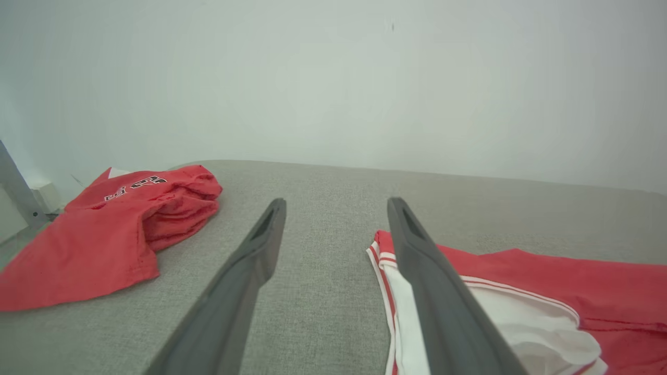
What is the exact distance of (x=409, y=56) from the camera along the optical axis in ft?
1.716

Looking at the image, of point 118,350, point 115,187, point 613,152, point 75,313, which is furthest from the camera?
point 613,152

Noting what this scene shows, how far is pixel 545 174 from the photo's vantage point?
2.055 ft

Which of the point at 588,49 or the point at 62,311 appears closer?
the point at 62,311

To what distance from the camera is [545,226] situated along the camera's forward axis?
0.324 meters

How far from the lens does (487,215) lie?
0.340m

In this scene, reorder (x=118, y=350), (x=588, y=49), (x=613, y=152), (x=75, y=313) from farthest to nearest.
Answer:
(x=613, y=152)
(x=588, y=49)
(x=75, y=313)
(x=118, y=350)

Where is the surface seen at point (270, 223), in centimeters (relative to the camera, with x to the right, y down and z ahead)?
(-2.3, 0.9, 9.4)

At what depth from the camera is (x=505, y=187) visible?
16.72 inches

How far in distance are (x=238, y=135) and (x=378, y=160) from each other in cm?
35.4

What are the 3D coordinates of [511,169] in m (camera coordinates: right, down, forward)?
(0.450, -0.075, 0.626)

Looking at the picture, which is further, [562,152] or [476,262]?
[562,152]

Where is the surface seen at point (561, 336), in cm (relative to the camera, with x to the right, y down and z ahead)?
(16.9, 10.2, 17.7)

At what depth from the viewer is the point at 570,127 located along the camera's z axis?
0.568 meters

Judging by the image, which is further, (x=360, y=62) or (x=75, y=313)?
(x=360, y=62)

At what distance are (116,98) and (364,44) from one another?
59.9 centimetres

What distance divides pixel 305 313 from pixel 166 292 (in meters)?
0.128

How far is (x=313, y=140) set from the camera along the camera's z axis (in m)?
0.621

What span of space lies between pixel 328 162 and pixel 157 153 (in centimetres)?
45.3

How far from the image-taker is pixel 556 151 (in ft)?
1.957

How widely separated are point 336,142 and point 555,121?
1.680ft

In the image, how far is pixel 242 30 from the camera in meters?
0.515

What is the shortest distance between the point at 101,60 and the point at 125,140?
0.621 feet
